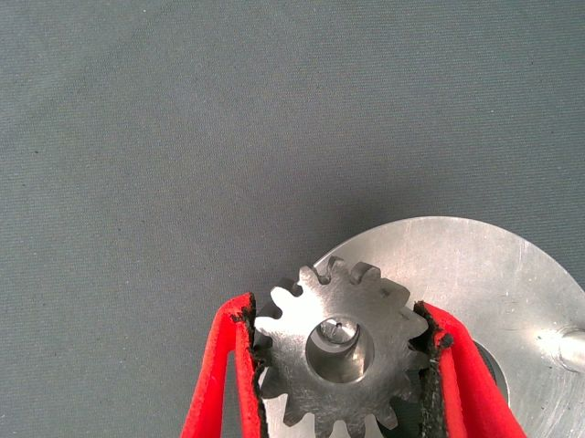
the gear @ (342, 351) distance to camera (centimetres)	8.6
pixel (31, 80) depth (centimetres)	13.7
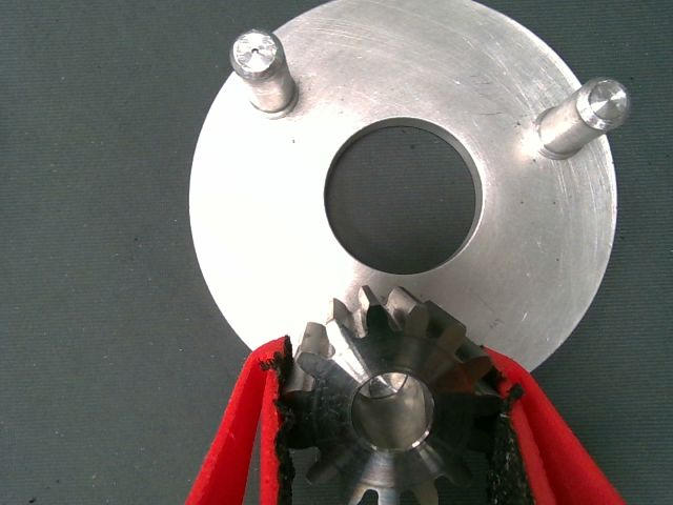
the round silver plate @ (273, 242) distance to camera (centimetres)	12.5
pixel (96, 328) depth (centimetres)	13.2
